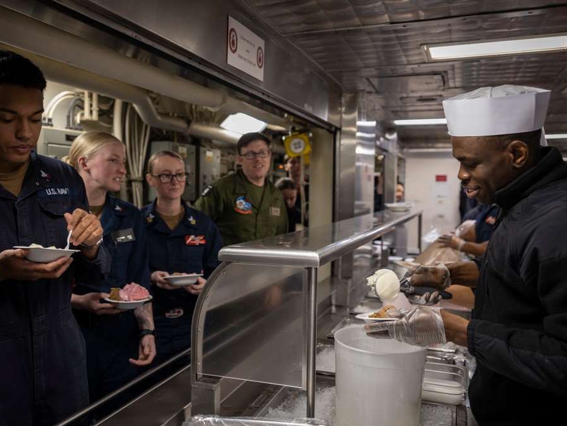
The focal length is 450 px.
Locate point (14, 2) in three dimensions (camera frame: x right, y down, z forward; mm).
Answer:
(-712, -558, 1202)

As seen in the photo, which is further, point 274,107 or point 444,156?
point 444,156

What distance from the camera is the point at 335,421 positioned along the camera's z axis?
1459mm

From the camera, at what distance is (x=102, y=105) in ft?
15.3

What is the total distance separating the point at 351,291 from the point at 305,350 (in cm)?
196

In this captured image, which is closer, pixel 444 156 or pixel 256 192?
pixel 256 192

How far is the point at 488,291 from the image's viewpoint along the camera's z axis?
1235mm

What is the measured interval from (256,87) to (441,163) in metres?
7.78

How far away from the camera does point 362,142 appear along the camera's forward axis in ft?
12.9

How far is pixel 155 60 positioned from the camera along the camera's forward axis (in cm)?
173

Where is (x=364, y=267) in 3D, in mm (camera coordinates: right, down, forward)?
(708, 474, 3951)

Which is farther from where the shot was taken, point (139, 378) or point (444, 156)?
point (444, 156)

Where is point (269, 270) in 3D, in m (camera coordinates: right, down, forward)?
(-0.04, 0.17, 1.35)

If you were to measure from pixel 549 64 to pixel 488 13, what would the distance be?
3.88 ft

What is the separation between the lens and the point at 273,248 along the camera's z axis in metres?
1.29

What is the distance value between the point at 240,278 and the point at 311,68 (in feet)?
6.58

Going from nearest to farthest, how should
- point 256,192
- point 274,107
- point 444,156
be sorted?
point 274,107 → point 256,192 → point 444,156

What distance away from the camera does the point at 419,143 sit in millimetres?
8054

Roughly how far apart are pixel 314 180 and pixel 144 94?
1621 millimetres

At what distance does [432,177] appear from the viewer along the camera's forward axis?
9364 mm

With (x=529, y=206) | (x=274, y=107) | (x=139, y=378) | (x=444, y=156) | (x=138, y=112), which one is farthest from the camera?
(x=444, y=156)

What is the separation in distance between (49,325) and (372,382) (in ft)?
3.57

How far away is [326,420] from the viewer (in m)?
1.22
